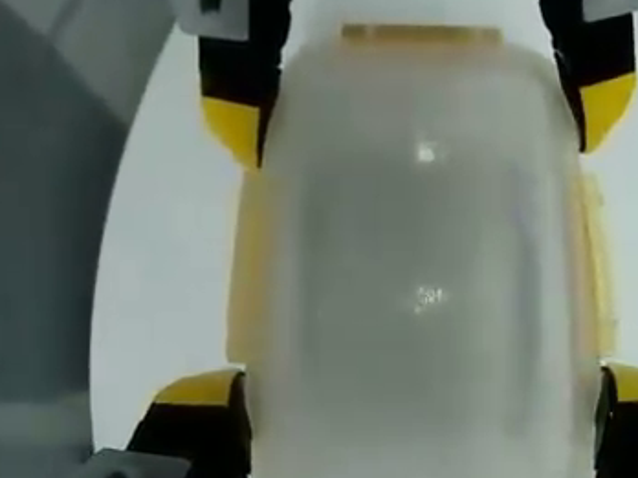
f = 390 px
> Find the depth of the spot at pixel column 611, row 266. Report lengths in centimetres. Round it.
Approx. 15 centimetres
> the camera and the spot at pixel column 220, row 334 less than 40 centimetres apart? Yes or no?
Yes
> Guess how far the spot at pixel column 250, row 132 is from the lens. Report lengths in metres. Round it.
Approx. 0.13 metres
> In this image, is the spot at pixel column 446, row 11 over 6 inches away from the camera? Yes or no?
Yes
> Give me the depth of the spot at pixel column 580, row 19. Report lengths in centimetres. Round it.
Approx. 7 centimetres
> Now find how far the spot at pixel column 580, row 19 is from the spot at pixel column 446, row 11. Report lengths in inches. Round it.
Approx. 7 inches
